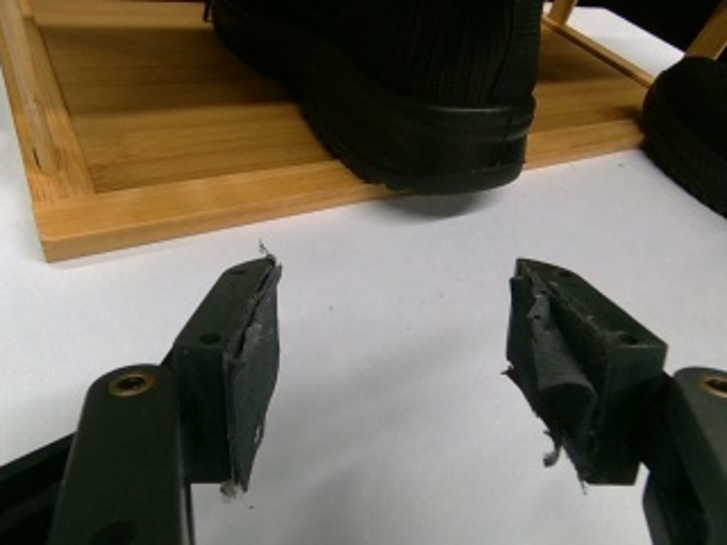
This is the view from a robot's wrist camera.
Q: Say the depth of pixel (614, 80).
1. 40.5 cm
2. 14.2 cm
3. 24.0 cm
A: 1
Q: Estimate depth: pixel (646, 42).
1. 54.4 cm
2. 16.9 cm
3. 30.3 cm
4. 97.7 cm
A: 1
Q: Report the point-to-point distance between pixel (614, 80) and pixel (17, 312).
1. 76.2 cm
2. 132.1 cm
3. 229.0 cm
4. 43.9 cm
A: 4
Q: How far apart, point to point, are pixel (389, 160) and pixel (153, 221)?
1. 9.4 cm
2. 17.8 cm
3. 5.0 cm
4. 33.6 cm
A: 1
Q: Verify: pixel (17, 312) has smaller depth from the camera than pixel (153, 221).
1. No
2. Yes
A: 2
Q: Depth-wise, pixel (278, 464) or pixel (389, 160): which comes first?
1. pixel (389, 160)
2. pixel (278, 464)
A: 2
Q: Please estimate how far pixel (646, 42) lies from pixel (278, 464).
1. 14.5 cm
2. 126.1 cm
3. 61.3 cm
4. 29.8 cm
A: 3
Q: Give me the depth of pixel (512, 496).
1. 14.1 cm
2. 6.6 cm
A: 1
